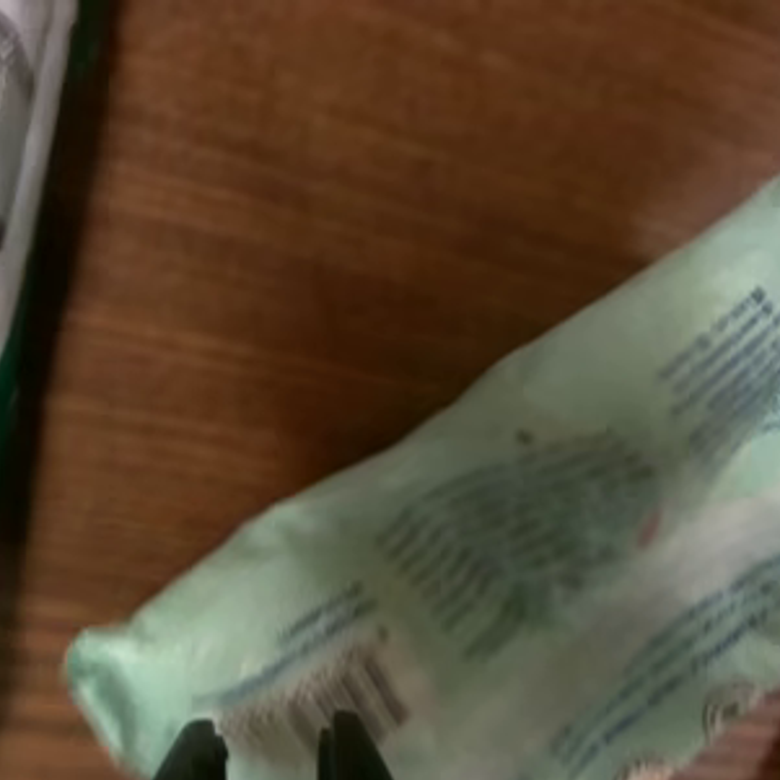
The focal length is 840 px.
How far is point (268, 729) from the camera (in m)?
0.11
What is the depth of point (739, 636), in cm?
12.8
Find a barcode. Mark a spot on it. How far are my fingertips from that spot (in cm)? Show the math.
Where the fingertips would meet: at (268, 766), depth ≈ 9.5 cm
Barcode: at (270, 729), depth ≈ 10.7 cm
Forward = object depth - fingertip depth = 10.7 - 9.5 = 1.2 cm
Right of the fingertips ≈ 0.0 cm
Down from the fingertips ≈ -0.1 cm
Straight-line distance = √(forward² + right² + down²) = √(1.2² + 0.0² + (-0.1)²) = 1.2 cm
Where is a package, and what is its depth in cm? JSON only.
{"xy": [542, 592], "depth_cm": 11.7}
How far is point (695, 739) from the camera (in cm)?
12.9
